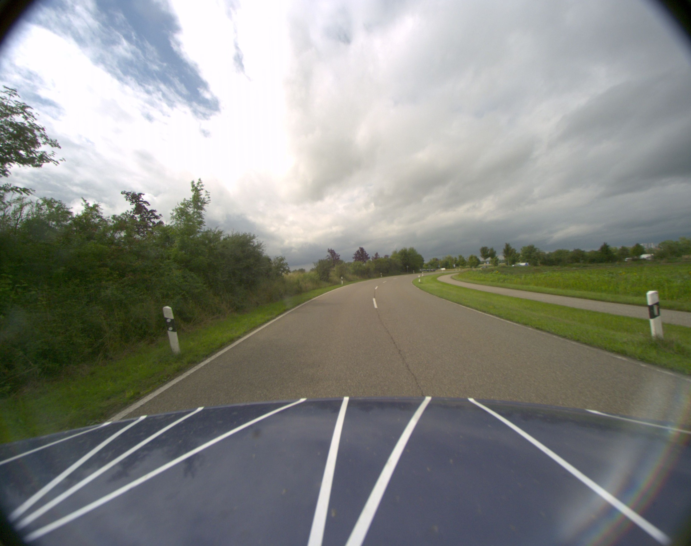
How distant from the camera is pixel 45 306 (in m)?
5.10

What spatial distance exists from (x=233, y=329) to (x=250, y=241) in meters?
5.78

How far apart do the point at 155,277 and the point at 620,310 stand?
17204 mm

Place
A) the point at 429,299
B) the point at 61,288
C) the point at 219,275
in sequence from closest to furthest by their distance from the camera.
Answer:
the point at 61,288, the point at 219,275, the point at 429,299

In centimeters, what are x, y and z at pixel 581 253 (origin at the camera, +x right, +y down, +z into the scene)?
(6804, -636, 7043)

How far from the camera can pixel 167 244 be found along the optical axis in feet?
32.3

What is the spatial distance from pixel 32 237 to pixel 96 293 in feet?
6.29

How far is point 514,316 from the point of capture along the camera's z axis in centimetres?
881

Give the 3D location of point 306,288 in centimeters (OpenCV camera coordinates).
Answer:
(-364, 113, 2181)

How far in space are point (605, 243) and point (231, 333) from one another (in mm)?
100466

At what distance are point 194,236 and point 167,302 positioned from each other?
3.55 metres

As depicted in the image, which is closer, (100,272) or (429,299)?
(100,272)

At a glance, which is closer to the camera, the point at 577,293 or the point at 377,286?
the point at 577,293

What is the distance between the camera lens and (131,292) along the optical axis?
698 cm

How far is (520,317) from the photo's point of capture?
8736mm

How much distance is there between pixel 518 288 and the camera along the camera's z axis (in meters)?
18.5

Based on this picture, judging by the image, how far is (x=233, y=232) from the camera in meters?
13.7

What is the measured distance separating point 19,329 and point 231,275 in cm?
749

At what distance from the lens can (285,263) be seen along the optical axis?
806 inches

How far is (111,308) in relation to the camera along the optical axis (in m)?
5.49

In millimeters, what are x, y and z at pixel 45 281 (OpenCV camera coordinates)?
(-6953, 124, 5606)

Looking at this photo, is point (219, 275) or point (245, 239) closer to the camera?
point (219, 275)

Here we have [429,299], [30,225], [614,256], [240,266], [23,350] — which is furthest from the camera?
[614,256]
